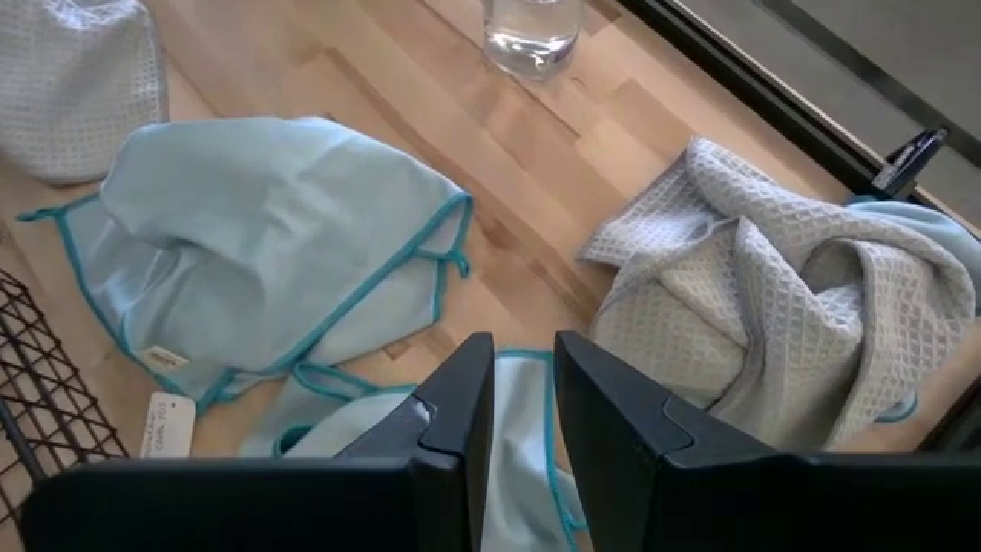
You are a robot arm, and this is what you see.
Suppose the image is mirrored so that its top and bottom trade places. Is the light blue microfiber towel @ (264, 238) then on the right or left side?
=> left
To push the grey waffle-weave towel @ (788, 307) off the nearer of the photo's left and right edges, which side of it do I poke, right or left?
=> left
